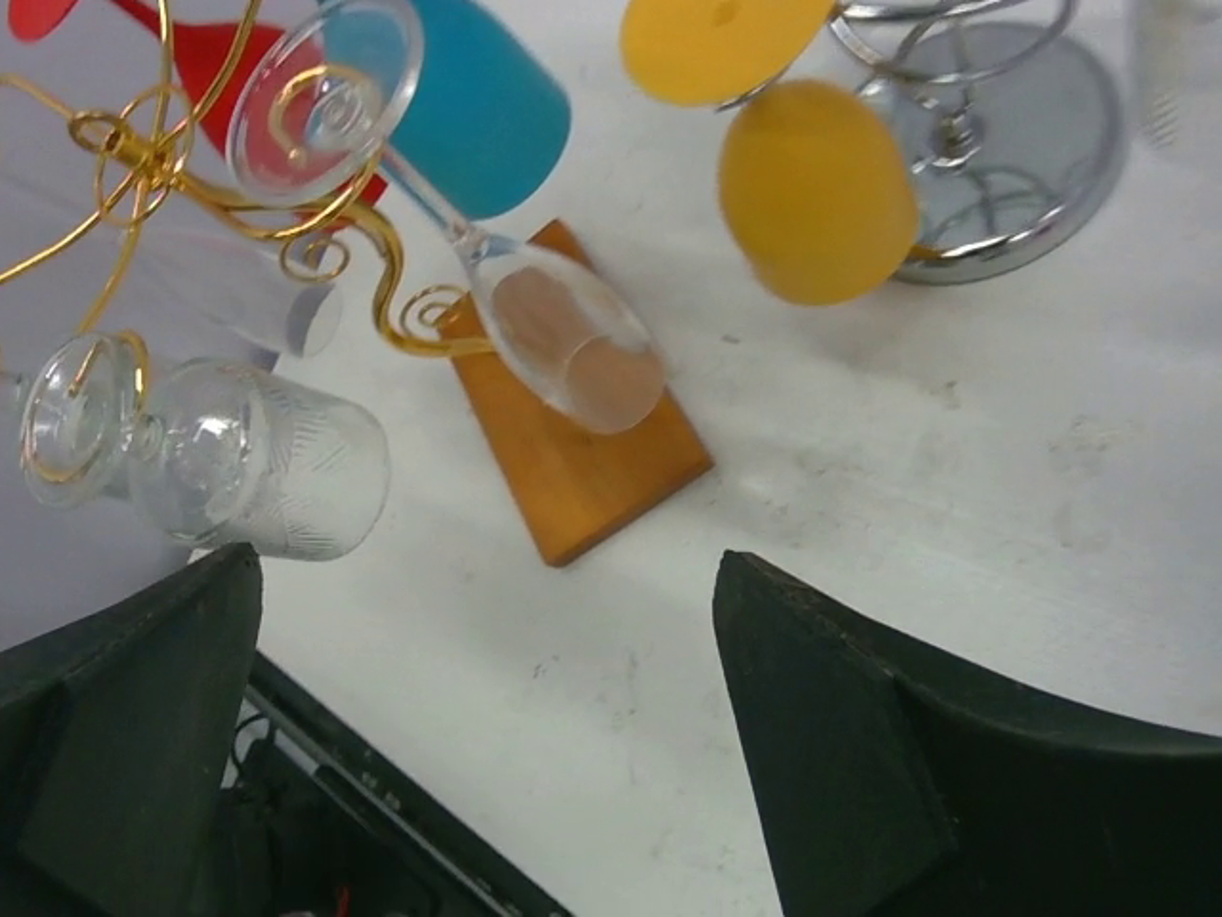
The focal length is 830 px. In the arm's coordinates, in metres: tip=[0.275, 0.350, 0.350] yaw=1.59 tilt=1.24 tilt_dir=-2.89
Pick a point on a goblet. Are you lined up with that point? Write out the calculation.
Goblet: pixel (319, 109)
Where the gripper would land if it went straight down: (865, 655)
Error right in the image: about -0.067 m
Error up in the image: about 0.138 m
Image right, in the arm's axes = (cos(yaw), sin(yaw)) = (cos(1.59), sin(1.59)) = (-0.019, 1.000)
Image up, in the arm's axes = (-sin(yaw), cos(yaw)) = (-1.000, -0.019)
Move = error right * image right + error up * image up = -0.067 * (-0.019, 1.000) + 0.138 * (-1.000, -0.019) = (-0.137, -0.070) m
New position = tip + move = (0.275, 0.350) + (-0.137, -0.070) = (0.138, 0.280) m
Length of the move = sqrt((-0.137)^2 + (-0.070)^2) = 0.154 m
Lined up (within 0.02 m)? 0.154 >= 0.02, so no
